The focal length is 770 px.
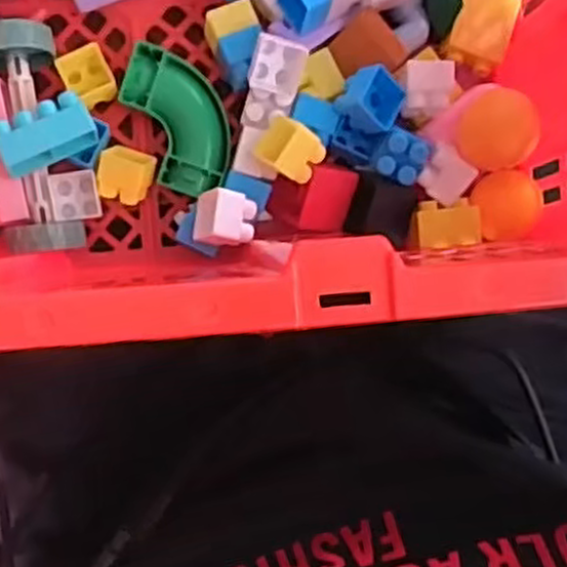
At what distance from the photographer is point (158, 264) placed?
418mm

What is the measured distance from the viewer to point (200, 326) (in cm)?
26.8

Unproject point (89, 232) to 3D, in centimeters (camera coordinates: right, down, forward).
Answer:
(-10.3, -2.7, 41.1)

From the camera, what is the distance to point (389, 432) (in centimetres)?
41.1

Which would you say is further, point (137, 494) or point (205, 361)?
point (205, 361)

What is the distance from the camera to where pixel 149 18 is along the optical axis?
421 millimetres

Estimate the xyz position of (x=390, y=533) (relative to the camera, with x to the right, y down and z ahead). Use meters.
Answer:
(0.042, 0.099, 0.302)

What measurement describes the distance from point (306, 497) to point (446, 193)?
6.69 inches

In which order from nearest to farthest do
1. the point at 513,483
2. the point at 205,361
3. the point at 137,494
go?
1. the point at 513,483
2. the point at 137,494
3. the point at 205,361

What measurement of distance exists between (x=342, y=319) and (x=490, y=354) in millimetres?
185

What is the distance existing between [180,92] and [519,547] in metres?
0.27

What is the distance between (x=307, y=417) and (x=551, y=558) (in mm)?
174

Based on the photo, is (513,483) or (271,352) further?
(271,352)

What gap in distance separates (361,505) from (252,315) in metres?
0.14

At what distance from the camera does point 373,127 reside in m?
0.39

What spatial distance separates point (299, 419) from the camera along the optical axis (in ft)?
1.40

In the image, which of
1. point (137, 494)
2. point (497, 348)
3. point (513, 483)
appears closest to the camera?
point (513, 483)

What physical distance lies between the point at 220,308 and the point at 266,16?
0.669 ft

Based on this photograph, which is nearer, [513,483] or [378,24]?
[513,483]

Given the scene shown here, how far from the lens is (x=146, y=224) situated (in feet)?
1.37

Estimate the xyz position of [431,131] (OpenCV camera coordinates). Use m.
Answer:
(0.076, -0.078, 0.415)

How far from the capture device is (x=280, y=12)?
40.2 cm

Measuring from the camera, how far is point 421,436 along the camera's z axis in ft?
1.32
